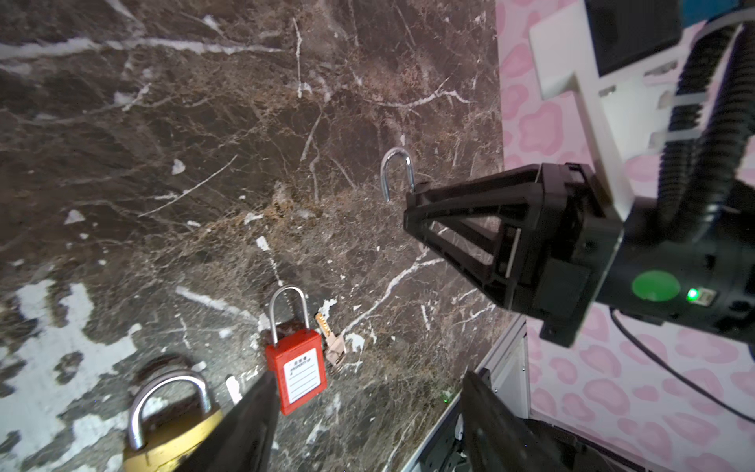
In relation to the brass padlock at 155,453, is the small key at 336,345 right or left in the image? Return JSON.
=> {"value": "right"}
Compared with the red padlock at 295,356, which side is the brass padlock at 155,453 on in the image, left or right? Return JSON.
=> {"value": "left"}
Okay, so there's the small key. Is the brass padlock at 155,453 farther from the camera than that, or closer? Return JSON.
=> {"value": "closer"}
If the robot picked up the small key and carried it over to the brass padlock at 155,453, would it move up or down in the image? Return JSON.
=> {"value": "down"}
